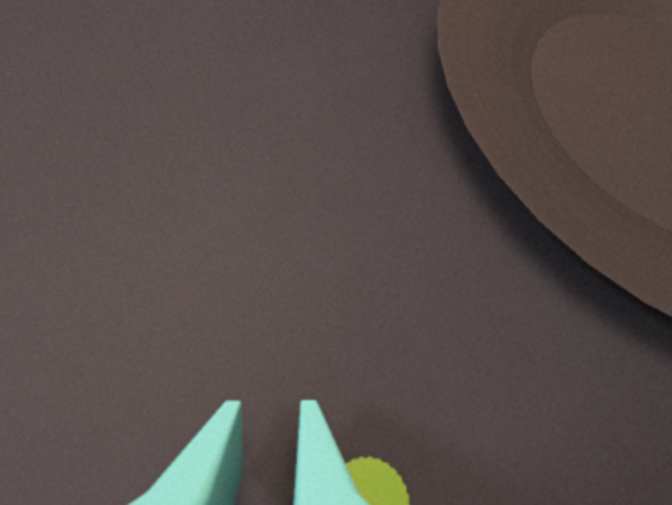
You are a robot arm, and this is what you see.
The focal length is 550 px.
How far away does the spot at pixel column 135, row 28 sit from the point where this was shot in millimetres?
190 mm
depth from camera for the plate seen at column 650, row 124
Use millimetres.
224 mm
How far back from the lens is the spot at pixel column 341, row 0 in millimetres?
222 mm
